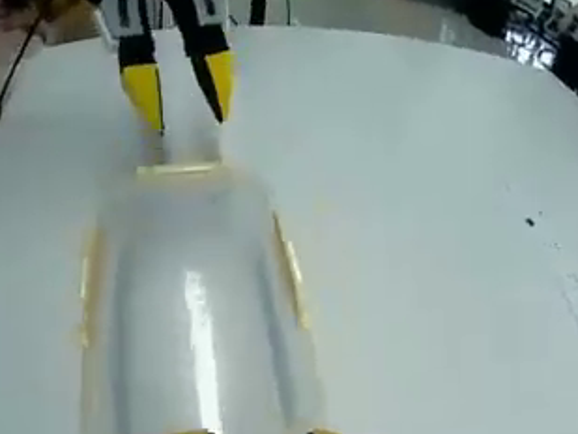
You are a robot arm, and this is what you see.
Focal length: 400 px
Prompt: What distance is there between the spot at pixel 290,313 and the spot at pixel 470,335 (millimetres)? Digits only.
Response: 145

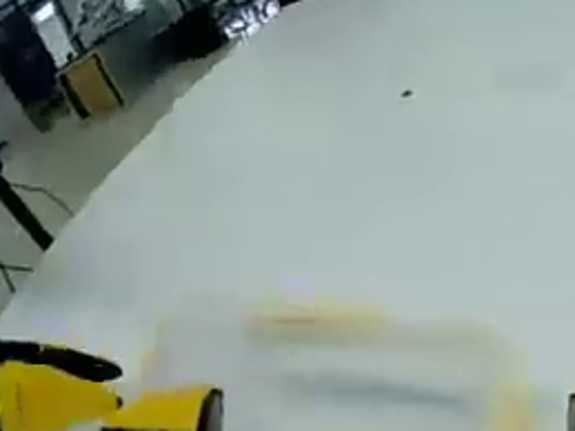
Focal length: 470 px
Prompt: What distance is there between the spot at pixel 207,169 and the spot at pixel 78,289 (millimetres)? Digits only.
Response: 208

